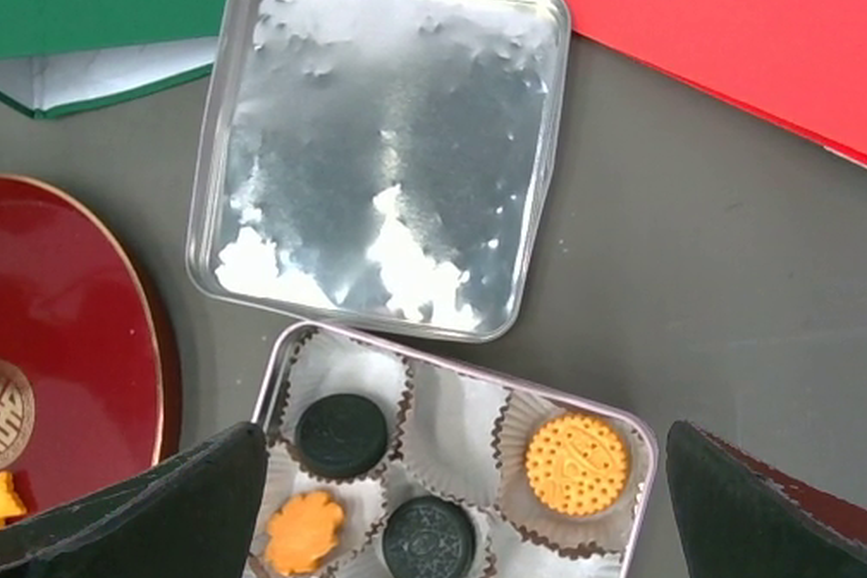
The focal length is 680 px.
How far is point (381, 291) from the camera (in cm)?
35.1
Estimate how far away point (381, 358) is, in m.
0.35
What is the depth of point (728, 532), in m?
0.12
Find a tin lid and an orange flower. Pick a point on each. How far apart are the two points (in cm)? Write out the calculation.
Tin lid: at (381, 124), depth: about 35.4 cm
Orange flower: at (303, 527), depth: about 33.6 cm
Difference in the image plane: about 21.0 cm
Depth difference = 35.4 - 33.6 = 1.8 cm
Distance = sqrt(difference in the image plane^2 + depth difference^2) = sqrt(21.0^2 + 1.8^2) = 21.1 cm
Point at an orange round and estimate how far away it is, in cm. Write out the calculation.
Location: (575, 460)
Edge pixels: (525, 464), (628, 464)
Size in pixels = 628 - 525 = 103 px
Physical size: about 4.7 cm
Distance from the camera = focal length * physical size / size in pixels = 680 * 4.7 / 103 = 31.0 cm
